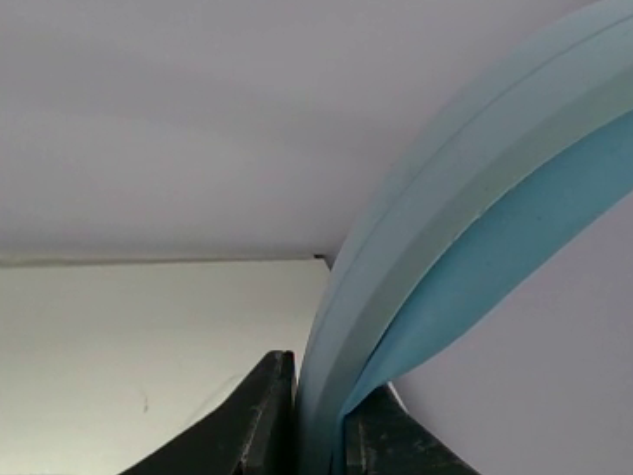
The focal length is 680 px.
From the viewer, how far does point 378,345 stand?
0.104 m

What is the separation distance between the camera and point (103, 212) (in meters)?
0.787

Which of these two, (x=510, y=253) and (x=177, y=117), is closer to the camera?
(x=510, y=253)

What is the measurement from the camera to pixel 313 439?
0.107 metres

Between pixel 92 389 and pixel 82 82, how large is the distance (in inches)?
12.58

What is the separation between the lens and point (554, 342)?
92.8cm

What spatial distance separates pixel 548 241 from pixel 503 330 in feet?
2.982

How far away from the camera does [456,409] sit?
102.0 centimetres

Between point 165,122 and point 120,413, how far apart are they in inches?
12.31

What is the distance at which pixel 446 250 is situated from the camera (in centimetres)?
10.3

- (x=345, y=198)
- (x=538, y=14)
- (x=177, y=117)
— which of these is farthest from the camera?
(x=345, y=198)

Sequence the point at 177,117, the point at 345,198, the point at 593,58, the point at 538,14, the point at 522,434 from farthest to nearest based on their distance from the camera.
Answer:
the point at 345,198 > the point at 522,434 > the point at 538,14 > the point at 177,117 > the point at 593,58

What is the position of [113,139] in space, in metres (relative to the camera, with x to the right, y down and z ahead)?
(-0.202, -0.097, 0.696)

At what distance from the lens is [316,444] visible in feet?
0.350

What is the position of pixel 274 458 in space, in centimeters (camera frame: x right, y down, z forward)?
(-0.6, 3.4, 10.2)

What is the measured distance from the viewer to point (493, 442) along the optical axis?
0.980 metres

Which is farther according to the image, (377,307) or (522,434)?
(522,434)

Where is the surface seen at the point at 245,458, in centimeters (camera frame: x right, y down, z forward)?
(-0.9, 2.9, 8.6)

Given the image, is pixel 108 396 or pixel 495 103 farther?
pixel 108 396

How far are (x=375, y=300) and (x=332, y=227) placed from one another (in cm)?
100.5

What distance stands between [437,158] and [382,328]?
2.7cm

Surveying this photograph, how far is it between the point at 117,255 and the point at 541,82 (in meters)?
0.825

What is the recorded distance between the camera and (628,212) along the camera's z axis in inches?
34.07
